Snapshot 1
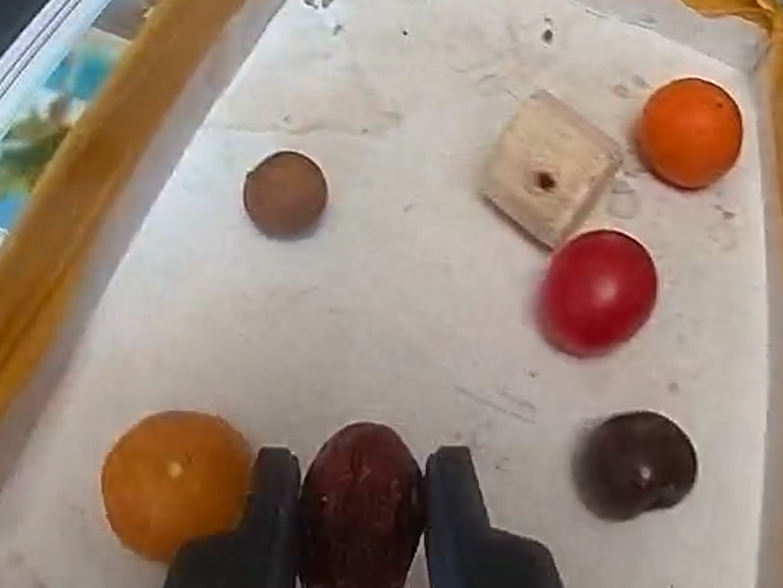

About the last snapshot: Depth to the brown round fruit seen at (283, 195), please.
7.7 inches

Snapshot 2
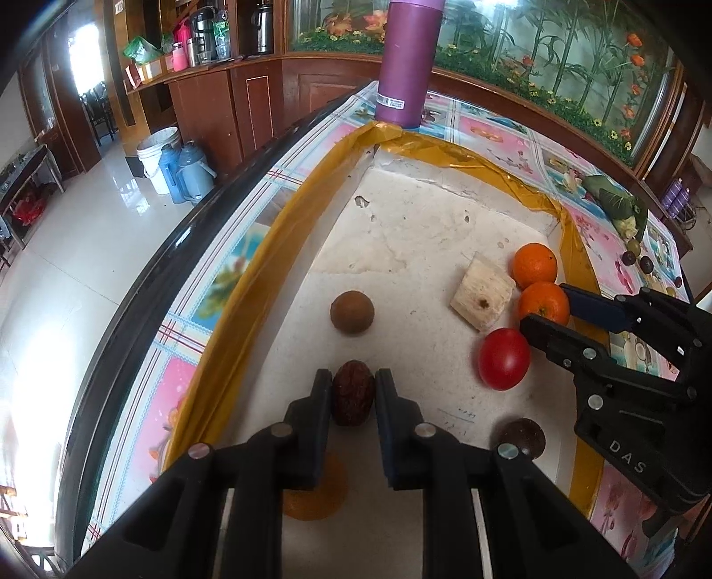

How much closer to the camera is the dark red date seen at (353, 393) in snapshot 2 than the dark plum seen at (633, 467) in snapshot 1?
2.2 inches

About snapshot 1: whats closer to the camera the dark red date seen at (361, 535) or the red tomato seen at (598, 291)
the dark red date

